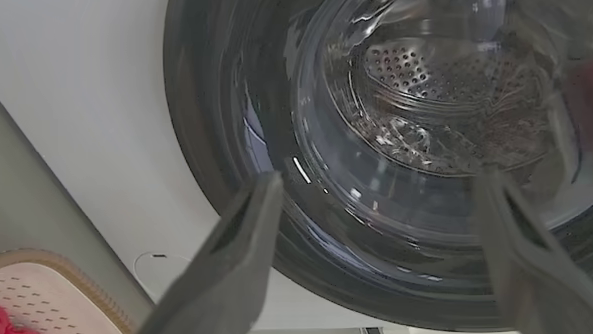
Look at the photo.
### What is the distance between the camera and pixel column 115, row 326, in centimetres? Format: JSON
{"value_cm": 46.5}

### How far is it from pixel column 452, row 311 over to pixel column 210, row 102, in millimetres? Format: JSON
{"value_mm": 307}

